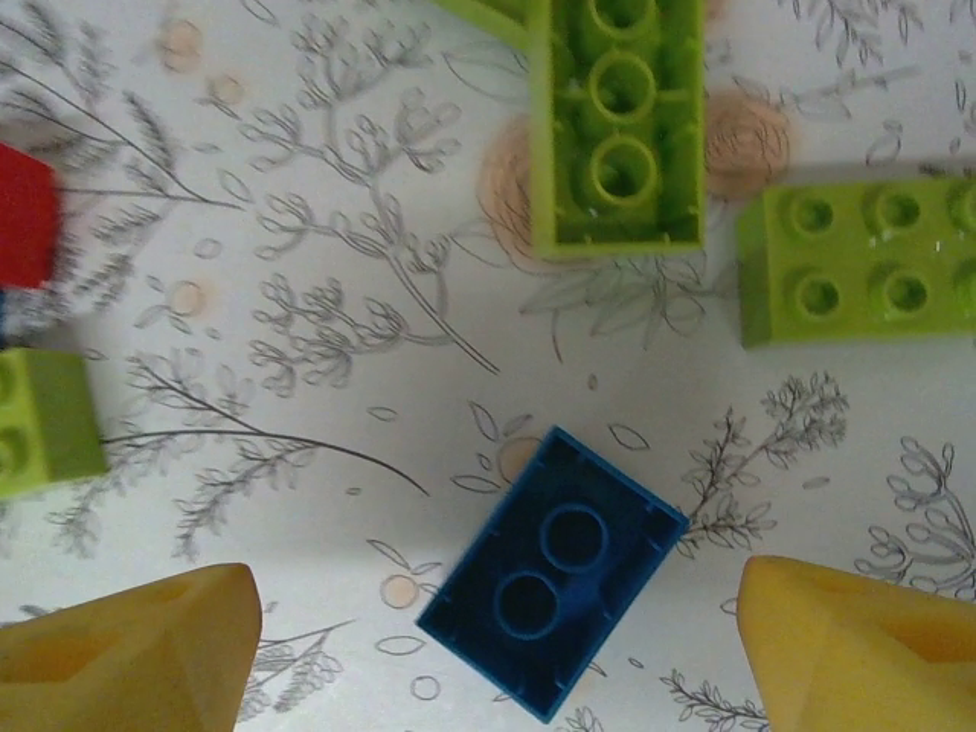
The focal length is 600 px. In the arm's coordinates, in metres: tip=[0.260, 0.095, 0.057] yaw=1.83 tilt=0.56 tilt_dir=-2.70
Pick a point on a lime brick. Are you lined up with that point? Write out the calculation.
Lime brick: at (49, 427)
Going straight down, the gripper lands at: (512, 558)
Error right in the image ≈ -0.105 m
Error up in the image ≈ 0.028 m
Image right, in the arm's axes = (cos(yaw), sin(yaw)) = (cos(1.83), sin(1.83)) = (-0.256, 0.967)
Image up, in the arm's axes = (-sin(yaw), cos(yaw)) = (-0.967, -0.256)
Move = error right × image right + error up × image up = -0.105 × (-0.256, 0.967) + 0.028 × (-0.967, -0.256) = (0.000, -0.109) m
Goal = tip + move = (0.260, 0.095) + (0.000, -0.109) = (0.260, -0.014) m
Distance to move = √(0.000² + (-0.109)²) = 0.109 m
Lined up (within 0.02 m)? 0.109 ≥ 0.02, so no
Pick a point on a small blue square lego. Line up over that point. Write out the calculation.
Small blue square lego: at (565, 555)
Going straight down, the gripper lands at: (512, 558)
Error right in the image ≈ 0.010 m
Error up in the image ≈ 0.000 m
Image right, in the arm's axes = (cos(yaw), sin(yaw)) = (cos(1.83), sin(1.83)) = (-0.256, 0.967)
Image up, in the arm's axes = (-sin(yaw), cos(yaw)) = (-0.967, -0.256)
Move = error right × image right + error up × image up = 0.010 × (-0.256, 0.967) + 0.000 × (-0.967, -0.256) = (-0.003, 0.010) m
Goal = tip + move = (0.260, 0.095) + (-0.003, 0.010) = (0.257, 0.105) m
Distance to move = √((-0.003)² + 0.010²) = 0.010 m
Lined up to begin with (within 0.02 m)? 0.010 < 0.02, so yes
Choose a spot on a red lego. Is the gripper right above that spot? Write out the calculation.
Red lego: at (28, 194)
Going straight down, the gripper lands at: (512, 558)
Error right in the image ≈ -0.116 m
Error up in the image ≈ 0.085 m
Image right, in the arm's axes = (cos(yaw), sin(yaw)) = (cos(1.83), sin(1.83)) = (-0.256, 0.967)
Image up, in the arm's axes = (-sin(yaw), cos(yaw)) = (-0.967, -0.256)
Move = error right × image right + error up × image up = -0.116 × (-0.256, 0.967) + 0.085 × (-0.967, -0.256) = (-0.052, -0.134) m
Goal = tip + move = (0.260, 0.095) + (-0.052, -0.134) = (0.208, -0.039) m
Distance to move = √((-0.052)² + (-0.134)²) = 0.144 m
Lined up (within 0.02 m)? 0.144 ≥ 0.02, so no
